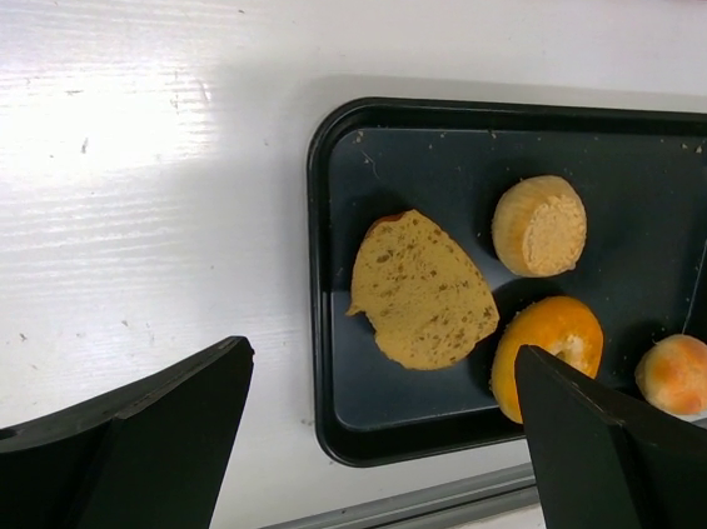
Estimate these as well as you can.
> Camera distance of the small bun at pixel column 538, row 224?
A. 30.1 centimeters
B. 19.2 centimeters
A
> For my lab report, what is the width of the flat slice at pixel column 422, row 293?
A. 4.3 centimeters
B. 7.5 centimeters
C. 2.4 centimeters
B
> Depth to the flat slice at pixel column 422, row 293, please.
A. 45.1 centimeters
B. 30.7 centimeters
B
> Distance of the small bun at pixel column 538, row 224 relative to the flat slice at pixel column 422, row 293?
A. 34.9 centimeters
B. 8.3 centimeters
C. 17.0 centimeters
B
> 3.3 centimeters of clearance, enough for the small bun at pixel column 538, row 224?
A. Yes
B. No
B
